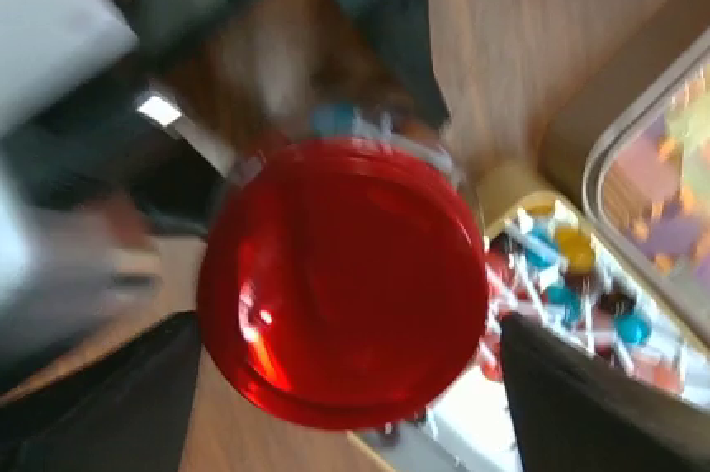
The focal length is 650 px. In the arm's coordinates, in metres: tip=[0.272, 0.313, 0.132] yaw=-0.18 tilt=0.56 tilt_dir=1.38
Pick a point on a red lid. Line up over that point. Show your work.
Red lid: at (342, 292)
Where the gripper would land: (347, 324)
Error right in the image ≈ -0.002 m
Error up in the image ≈ 0.014 m
Image right, in the arm's axes = (cos(yaw), sin(yaw)) = (cos(-0.18), sin(-0.18)) = (0.984, -0.179)
Image up, in the arm's axes = (-sin(yaw), cos(yaw)) = (0.179, 0.984)
Move = error right × image right + error up × image up = -0.002 × (0.984, -0.179) + 0.014 × (0.179, 0.984) = (0.001, 0.014) m
Target = tip + move = (0.272, 0.313) + (0.001, 0.014) = (0.273, 0.327) m
Length of the move = √(0.001² + 0.014²) = 0.014 m
Already lined up (within 0.02 m)? 0.014 < 0.02, so yes
